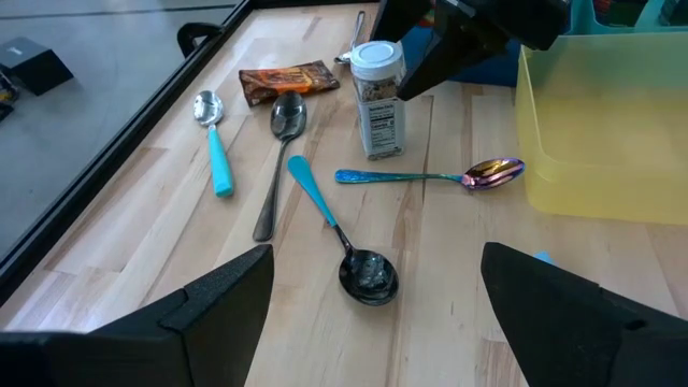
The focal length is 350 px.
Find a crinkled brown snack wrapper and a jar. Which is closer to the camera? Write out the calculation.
Crinkled brown snack wrapper: at (306, 79), depth ≈ 47.0 cm
Jar: at (378, 70), depth ≈ 28.7 cm
Depths: 28.7 < 47.0
Closer to the camera: jar
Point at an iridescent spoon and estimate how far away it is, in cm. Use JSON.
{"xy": [498, 171], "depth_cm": 31.3}
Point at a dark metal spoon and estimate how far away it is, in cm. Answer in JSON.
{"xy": [287, 116], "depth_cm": 40.0}
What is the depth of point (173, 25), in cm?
304.4
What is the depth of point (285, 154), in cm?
39.0
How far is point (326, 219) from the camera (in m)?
0.323
